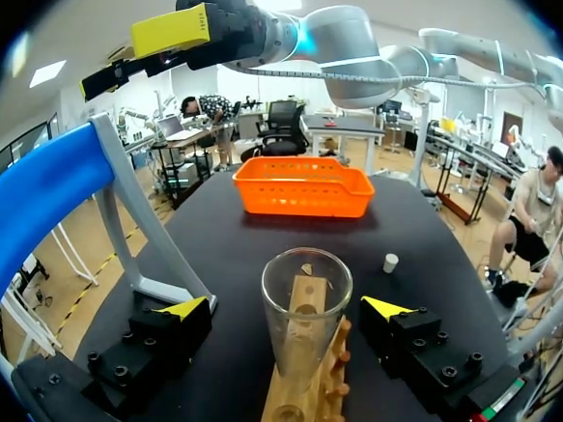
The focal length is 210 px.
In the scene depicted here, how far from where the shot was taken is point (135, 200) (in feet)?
0.53

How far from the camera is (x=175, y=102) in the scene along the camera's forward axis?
8.676ft

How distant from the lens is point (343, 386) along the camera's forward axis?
0.348 ft

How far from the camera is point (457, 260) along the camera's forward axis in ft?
0.95

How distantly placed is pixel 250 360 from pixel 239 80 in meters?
5.58

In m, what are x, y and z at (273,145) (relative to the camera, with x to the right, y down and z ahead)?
(-0.084, -0.716, 2.152)

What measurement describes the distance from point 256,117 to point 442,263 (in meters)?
3.73

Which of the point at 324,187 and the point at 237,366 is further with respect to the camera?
the point at 324,187

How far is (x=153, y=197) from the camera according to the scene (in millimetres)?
2407

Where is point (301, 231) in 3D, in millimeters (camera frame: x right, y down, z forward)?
(39, 39, 395)

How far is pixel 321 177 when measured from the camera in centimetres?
52.2

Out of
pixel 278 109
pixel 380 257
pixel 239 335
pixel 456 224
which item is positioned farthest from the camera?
pixel 278 109

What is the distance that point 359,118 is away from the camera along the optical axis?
14.351 ft

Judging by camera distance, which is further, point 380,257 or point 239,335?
point 380,257

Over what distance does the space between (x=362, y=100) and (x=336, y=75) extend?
0.196 ft

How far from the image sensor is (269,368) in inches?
7.04

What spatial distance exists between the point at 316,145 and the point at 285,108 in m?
1.69

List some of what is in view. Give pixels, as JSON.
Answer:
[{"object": "wooden rack", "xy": [298, 408]}]
